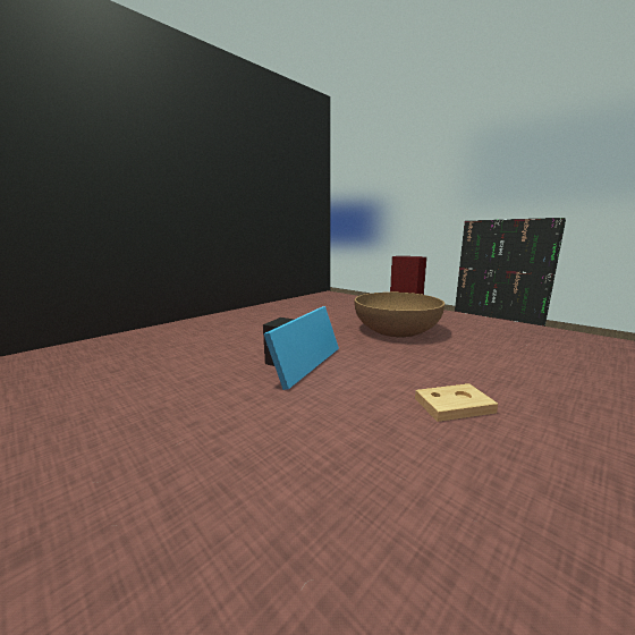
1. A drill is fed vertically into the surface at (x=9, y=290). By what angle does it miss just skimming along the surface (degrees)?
0
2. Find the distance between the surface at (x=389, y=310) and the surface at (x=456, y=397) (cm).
20.0
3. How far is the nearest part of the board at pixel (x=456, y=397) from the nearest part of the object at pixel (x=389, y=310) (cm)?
16.1
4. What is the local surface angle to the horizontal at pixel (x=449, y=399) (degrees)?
2
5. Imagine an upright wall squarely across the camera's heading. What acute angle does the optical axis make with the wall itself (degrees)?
75
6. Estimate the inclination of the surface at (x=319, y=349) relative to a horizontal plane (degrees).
70
